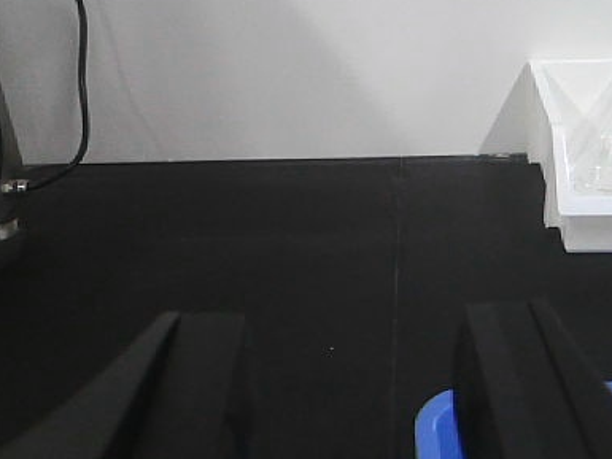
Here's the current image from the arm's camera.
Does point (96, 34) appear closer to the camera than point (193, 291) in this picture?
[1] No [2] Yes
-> 1
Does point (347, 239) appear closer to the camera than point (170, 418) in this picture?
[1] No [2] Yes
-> 1
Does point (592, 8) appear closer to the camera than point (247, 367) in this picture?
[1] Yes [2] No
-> 2
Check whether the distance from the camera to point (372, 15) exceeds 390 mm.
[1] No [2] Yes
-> 2
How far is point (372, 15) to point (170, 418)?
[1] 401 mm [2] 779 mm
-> 2
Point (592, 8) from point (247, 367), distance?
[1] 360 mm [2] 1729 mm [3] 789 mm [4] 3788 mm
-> 3
